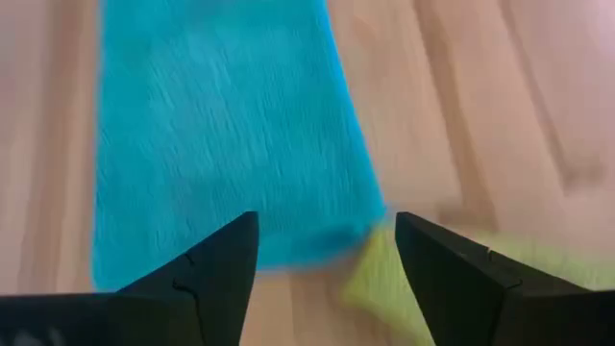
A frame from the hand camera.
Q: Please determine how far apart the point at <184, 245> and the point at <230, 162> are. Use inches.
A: 2 in
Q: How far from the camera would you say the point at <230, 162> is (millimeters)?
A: 170 mm
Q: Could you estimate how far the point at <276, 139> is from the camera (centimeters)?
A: 17 cm
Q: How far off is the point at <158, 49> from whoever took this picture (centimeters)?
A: 20 cm
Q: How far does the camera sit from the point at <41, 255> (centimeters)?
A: 18 cm
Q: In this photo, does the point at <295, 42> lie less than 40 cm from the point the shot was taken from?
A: Yes
